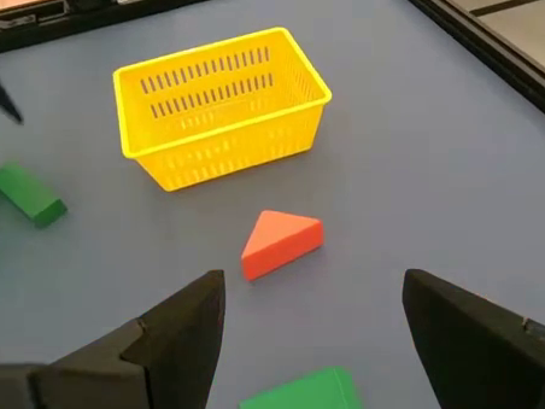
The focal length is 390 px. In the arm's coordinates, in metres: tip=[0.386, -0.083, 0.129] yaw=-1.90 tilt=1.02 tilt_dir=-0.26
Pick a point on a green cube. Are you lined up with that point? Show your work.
Green cube: at (302, 401)
Where the gripper would land if lowered vertically: (319, 393)
Gap right in the picture ≈ -0.009 m
Gap up in the picture ≈ -0.003 m
Picture right, in the arm's axes = (cos(yaw), sin(yaw)) = (cos(-1.90), sin(-1.90)) = (-0.323, -0.946)
Picture up, in the arm's axes = (-sin(yaw), cos(yaw)) = (0.946, -0.323)
Move = gap right · picture right + gap up · picture up = -0.009 · (-0.323, -0.946) + (-0.003) · (0.946, -0.323) = (0.000, 0.009) m
Target = tip + move = (0.386, -0.083) + (0.000, 0.009) = (0.386, -0.074) m
Length of the move = √(0.000² + 0.009²) = 0.009 m
Lined up (within 0.02 m)? 0.009 < 0.02, so yes
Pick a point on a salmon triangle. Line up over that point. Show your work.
Salmon triangle: at (281, 241)
Where the gripper would land if lowered vertically: (319, 393)
Gap right in the picture ≈ -0.018 m
Gap up in the picture ≈ 0.087 m
Picture right, in the arm's axes = (cos(yaw), sin(yaw)) = (cos(-1.90), sin(-1.90)) = (-0.323, -0.946)
Picture up, in the arm's axes = (-sin(yaw), cos(yaw)) = (0.946, -0.323)
Move = gap right · picture right + gap up · picture up = -0.018 · (-0.323, -0.946) + 0.087 · (0.946, -0.323) = (0.088, -0.011) m
Target = tip + move = (0.386, -0.083) + (0.088, -0.011) = (0.474, -0.094) m
Length of the move = √(0.088² + (-0.011)²) = 0.089 m
Lined up already (within 0.02 m)? 0.089 ≥ 0.02, so no
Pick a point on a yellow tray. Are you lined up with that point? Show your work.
Yellow tray: at (221, 107)
Where the gripper would land if lowered vertically: (319, 393)
Gap right in the picture ≈ -0.075 m
Gap up in the picture ≈ 0.249 m
Picture right, in the arm's axes = (cos(yaw), sin(yaw)) = (cos(-1.90), sin(-1.90)) = (-0.323, -0.946)
Picture up, in the arm's axes = (-sin(yaw), cos(yaw)) = (0.946, -0.323)
Move = gap right · picture right + gap up · picture up = -0.075 · (-0.323, -0.946) + 0.249 · (0.946, -0.323) = (0.260, -0.009) m
Target = tip + move = (0.386, -0.083) + (0.260, -0.009) = (0.646, -0.092) m
Length of the move = √(0.260² + (-0.009)²) = 0.260 m
Lined up (within 0.02 m)? 0.260 ≥ 0.02, so no
